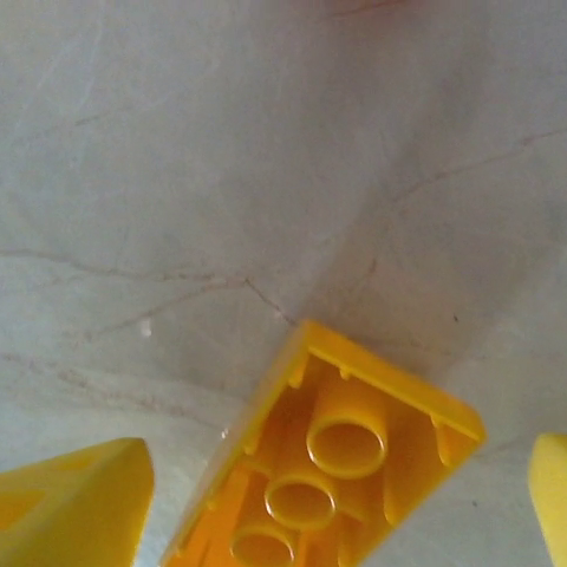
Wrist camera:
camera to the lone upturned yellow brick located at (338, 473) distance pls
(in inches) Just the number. 3.0
